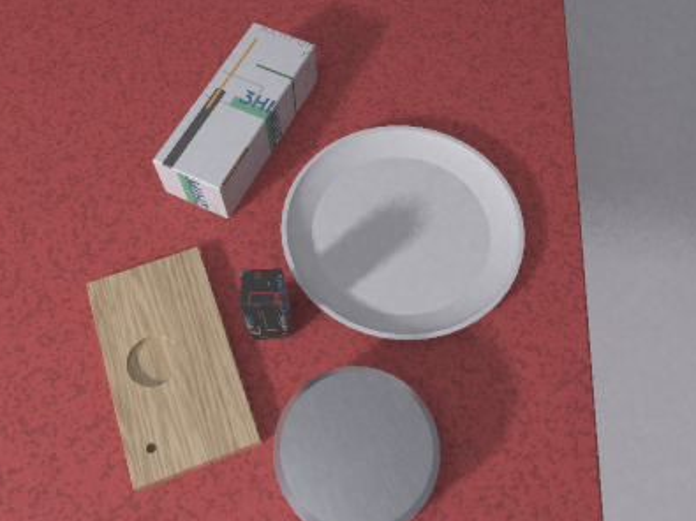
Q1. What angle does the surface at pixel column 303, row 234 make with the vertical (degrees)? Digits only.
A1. 64

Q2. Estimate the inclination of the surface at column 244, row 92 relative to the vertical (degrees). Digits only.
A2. 90

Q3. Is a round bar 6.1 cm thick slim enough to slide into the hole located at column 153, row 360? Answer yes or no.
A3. No.

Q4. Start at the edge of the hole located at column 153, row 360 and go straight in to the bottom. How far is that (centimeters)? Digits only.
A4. 0.4

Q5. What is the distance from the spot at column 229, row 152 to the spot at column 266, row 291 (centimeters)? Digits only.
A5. 10.8

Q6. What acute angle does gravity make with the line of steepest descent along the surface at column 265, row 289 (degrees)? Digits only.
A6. 90

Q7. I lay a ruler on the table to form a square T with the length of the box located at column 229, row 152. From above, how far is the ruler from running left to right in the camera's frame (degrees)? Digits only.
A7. 24

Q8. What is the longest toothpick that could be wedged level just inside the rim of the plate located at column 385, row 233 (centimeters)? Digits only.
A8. 14.6

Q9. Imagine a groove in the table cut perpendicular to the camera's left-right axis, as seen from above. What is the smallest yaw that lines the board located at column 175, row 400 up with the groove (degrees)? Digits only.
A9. 23

